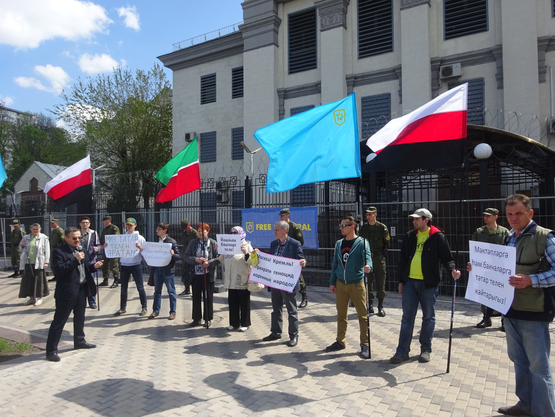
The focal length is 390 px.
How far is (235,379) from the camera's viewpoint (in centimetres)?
479

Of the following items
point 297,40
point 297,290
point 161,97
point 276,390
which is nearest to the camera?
point 276,390

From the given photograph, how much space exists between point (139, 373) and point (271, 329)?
2140mm

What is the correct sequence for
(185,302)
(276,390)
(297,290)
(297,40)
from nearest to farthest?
(276,390) → (297,290) → (185,302) → (297,40)

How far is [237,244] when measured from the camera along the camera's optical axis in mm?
6629

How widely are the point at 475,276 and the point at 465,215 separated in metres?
8.65

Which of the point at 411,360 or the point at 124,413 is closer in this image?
the point at 124,413

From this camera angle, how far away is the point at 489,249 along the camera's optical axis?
4.05m

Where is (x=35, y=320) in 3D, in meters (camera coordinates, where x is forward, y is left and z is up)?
(8.08, 5.07, -2.33)

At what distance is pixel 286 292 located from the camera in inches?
245

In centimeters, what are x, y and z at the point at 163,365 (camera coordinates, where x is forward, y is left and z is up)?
(533, 157, -216)

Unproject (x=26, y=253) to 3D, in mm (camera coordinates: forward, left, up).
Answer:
(10219, 6633, -1191)

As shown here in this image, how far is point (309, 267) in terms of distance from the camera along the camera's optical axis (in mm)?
11664

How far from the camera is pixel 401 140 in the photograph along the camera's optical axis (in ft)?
17.5

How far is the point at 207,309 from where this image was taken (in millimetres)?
7148

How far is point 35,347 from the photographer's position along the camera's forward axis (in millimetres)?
6277

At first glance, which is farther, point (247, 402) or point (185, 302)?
point (185, 302)

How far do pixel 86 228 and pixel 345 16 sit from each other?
14.4m

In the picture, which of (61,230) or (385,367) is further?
(61,230)

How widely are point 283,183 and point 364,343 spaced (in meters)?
2.69

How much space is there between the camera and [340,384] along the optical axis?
461 cm

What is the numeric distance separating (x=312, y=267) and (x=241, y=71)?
13.2 meters

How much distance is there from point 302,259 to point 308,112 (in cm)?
244
